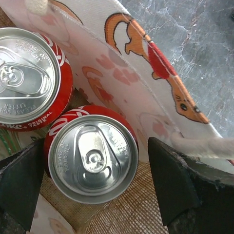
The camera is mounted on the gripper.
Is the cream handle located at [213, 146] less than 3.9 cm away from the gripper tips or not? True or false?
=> false
